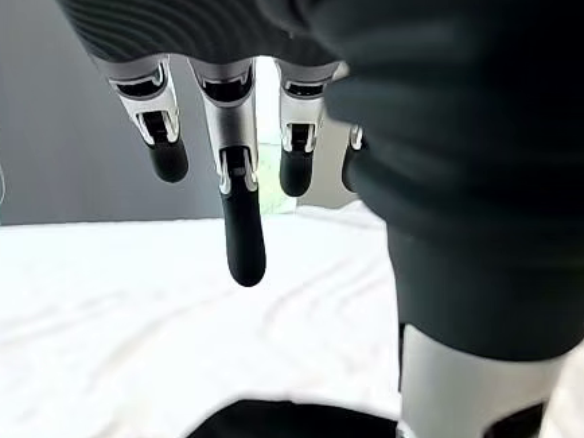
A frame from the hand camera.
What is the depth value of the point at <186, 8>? 7.9 centimetres.
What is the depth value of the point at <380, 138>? 6.2 centimetres.
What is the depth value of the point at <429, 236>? 5.8 centimetres.
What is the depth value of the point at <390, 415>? 24.0 centimetres.
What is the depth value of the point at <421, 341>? 6.7 centimetres.
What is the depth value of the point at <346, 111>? 6.7 centimetres.
